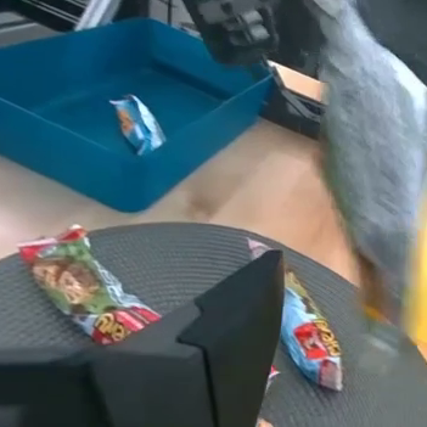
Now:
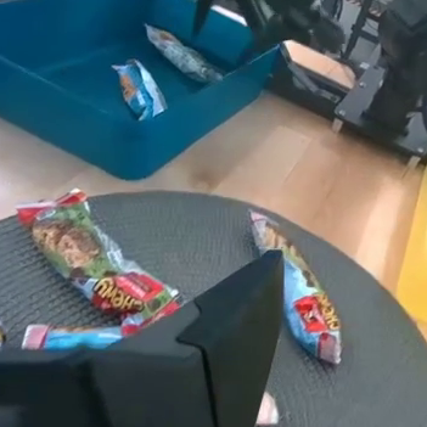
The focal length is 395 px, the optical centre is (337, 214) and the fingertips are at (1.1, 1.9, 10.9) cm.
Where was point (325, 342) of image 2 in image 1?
[325, 369]
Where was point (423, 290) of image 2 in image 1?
[424, 312]
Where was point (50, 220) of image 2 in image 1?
[51, 257]
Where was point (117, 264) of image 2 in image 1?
[117, 299]
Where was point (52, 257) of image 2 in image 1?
[53, 294]
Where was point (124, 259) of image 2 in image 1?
[124, 293]
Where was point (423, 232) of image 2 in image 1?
[421, 254]
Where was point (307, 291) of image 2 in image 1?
[306, 318]
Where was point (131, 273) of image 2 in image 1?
[132, 307]
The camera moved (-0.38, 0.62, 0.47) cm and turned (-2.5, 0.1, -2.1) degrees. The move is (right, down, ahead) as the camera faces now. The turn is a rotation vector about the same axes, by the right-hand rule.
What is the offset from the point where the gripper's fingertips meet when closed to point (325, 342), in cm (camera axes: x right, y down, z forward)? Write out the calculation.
Match in image 1: (325, 369)
Lens distortion: small
Corrected for the turn = (325, 369) rotated by (2.5, -0.1, 2.1) degrees = (319, 349)
Disparity in y = 349 − 342 = 7 px, too small to triangulate
Estimated depth ≈ 25.7 cm
Right of the camera = (x − centre x) × depth ÷ focal length = (325 − 337) × 25.7 ÷ 395 = -0.8 cm
Down from the camera = (y − centre y) × depth ÷ focal length = (342 − 214) × 25.7 ÷ 395 = 8.3 cm
From the fingertips = (right, down, depth) − fingertips = (-0.8, 8.3, 25.7) − (1.1, 1.9, 10.9) = (-1.9, 6.4, 14.8) cm
Between the fingers? no
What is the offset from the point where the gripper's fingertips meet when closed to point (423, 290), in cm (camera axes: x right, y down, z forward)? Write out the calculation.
Match in image 1: (424, 312)
Lens distortion: small
Corrected for the turn = (424, 312) rotated by (2.5, -0.1, 2.1) degrees = (419, 297)
Disparity in y = 297 − 290 = 7 px, too small to triangulate
Estimated depth ≈ 31.0 cm
Right of the camera = (x − centre x) × depth ÷ focal length = (423 − 337) × 31.0 ÷ 395 = 6.7 cm
Down from the camera = (y − centre y) × depth ÷ focal length = (290 − 214) × 31.0 ÷ 395 = 6.0 cm
From the fingertips = (right, down, depth) − fingertips = (6.7, 6.0, 31.0) − (1.1, 1.9, 10.9) = (5.6, 4.1, 20.1) cm
Between the fingers? no
